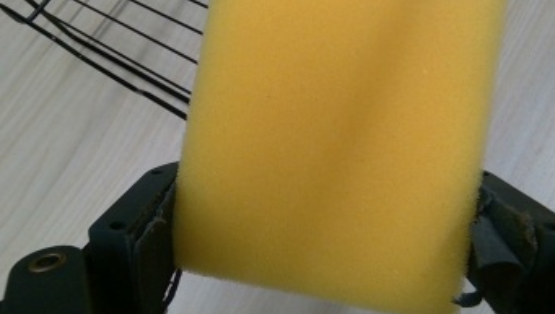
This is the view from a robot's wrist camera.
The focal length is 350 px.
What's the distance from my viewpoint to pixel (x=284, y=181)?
Approximately 7.9 cm.
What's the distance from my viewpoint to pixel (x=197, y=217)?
Approximately 8.2 cm.
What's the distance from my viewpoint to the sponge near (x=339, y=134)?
Approximately 7.7 cm.
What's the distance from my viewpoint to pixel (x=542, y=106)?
Approximately 20.2 cm.
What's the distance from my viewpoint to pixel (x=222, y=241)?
Approximately 8.1 cm.
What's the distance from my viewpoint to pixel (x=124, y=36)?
Approximately 27.7 cm.
